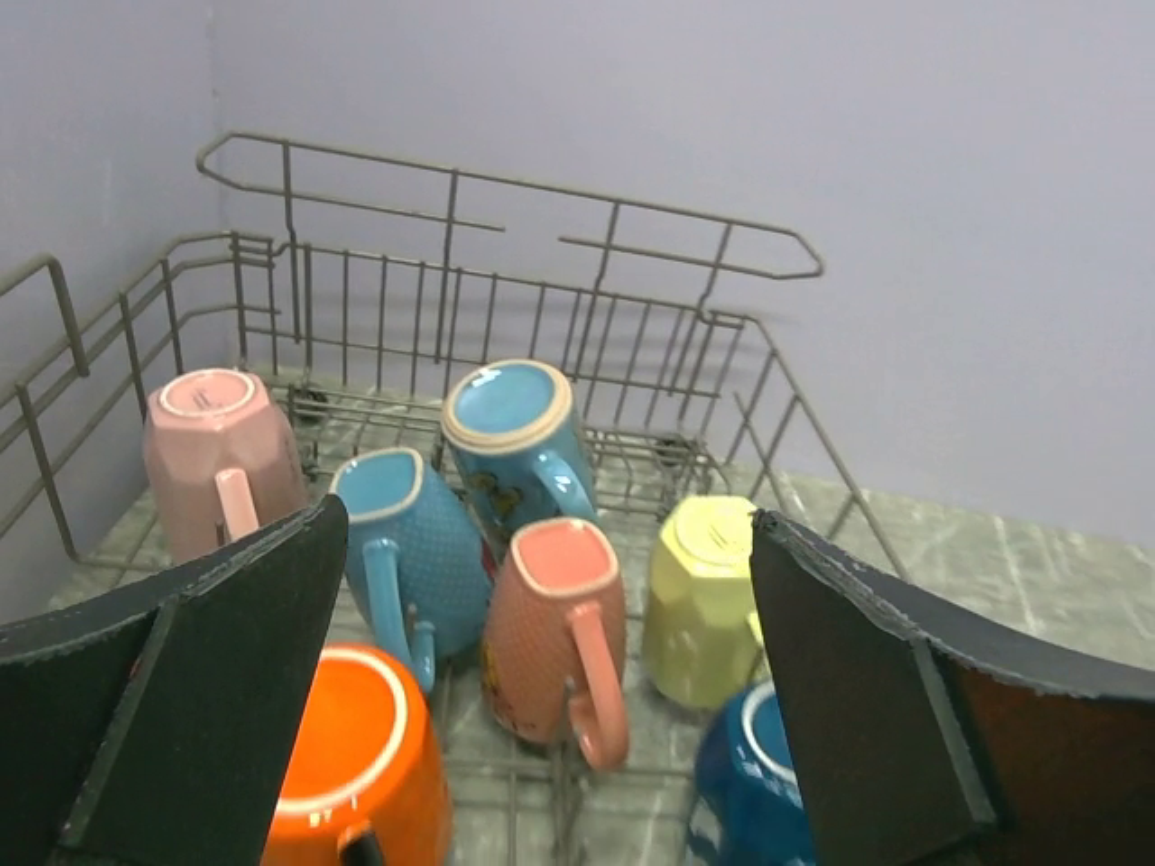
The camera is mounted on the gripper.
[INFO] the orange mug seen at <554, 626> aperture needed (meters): 0.073
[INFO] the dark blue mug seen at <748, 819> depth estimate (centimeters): 27.2
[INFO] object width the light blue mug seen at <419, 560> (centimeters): 7.2
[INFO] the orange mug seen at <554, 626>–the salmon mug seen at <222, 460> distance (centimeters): 19.5
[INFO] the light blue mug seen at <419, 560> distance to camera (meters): 0.358
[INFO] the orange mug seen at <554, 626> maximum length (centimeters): 11.5
